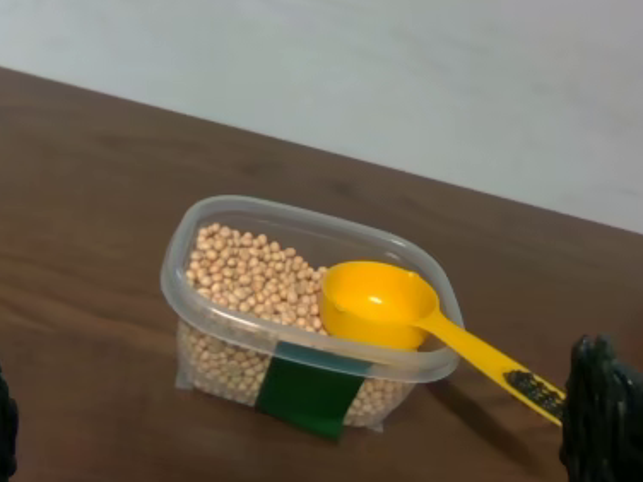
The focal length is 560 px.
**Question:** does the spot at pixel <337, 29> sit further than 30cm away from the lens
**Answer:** Yep

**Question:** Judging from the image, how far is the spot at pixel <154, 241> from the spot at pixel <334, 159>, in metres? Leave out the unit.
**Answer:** 0.268

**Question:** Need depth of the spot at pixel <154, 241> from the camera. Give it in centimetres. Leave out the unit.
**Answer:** 39.7

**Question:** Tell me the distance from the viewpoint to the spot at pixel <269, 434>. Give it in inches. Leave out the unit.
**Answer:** 11.5

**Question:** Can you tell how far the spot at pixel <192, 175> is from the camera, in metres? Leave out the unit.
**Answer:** 0.491

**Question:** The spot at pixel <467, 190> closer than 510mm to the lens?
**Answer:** Nope

